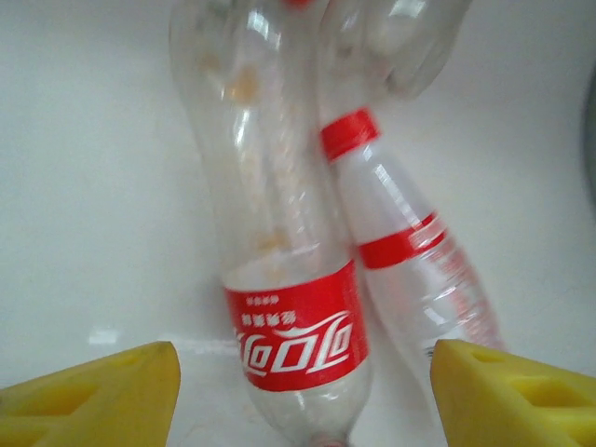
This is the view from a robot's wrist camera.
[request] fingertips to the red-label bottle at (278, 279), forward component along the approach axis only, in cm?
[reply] I'd say 5.6 cm.
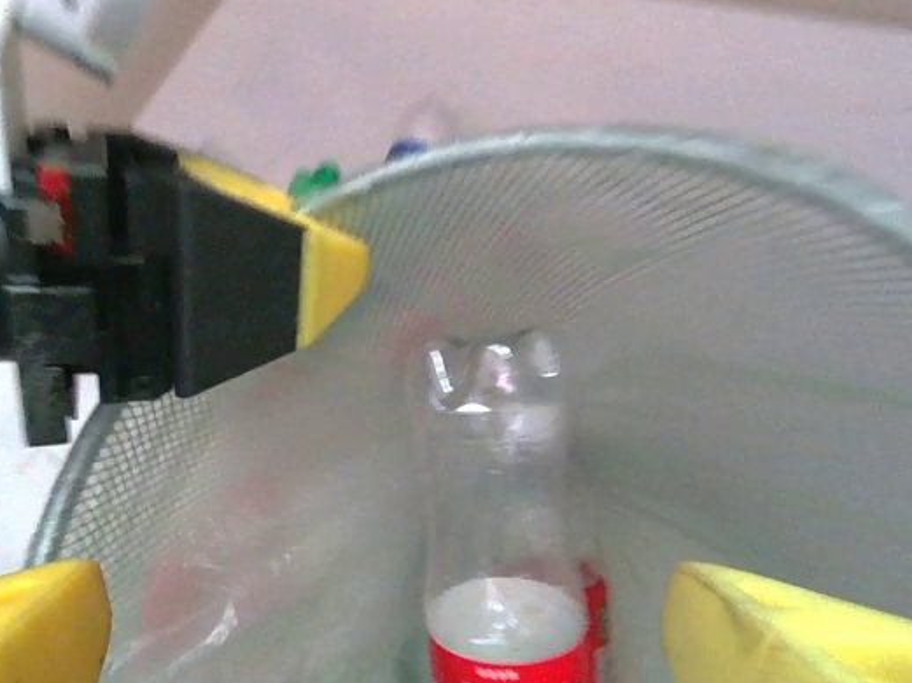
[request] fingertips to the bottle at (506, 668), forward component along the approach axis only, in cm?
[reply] I'd say 9.7 cm.
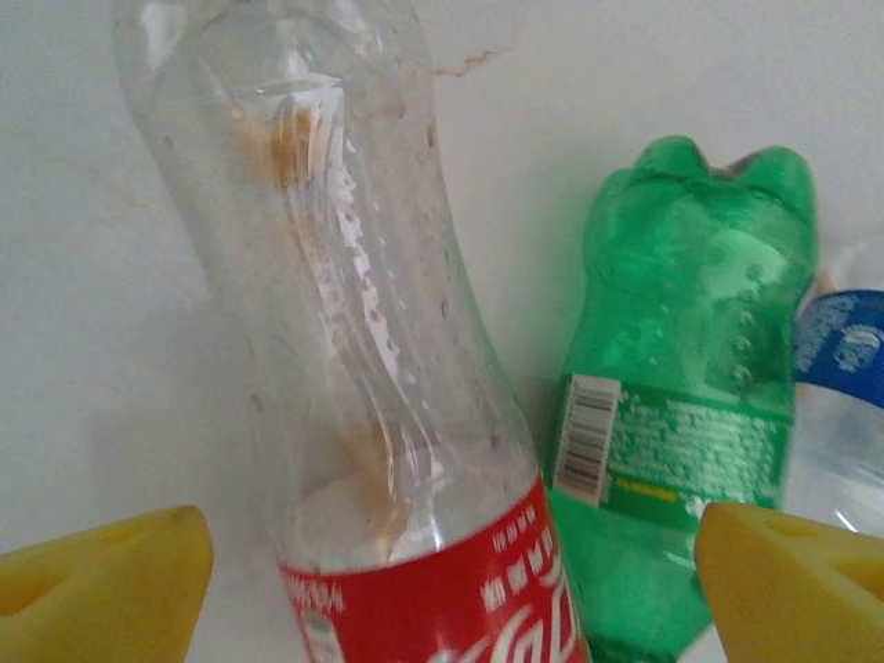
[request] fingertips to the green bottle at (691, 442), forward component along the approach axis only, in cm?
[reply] I'd say 3.1 cm.
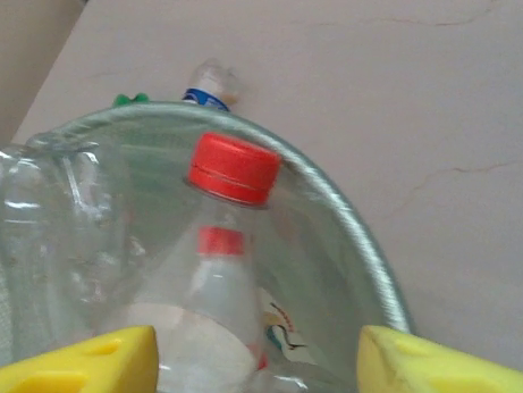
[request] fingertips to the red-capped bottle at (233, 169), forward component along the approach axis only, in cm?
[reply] I'd say 6.2 cm.
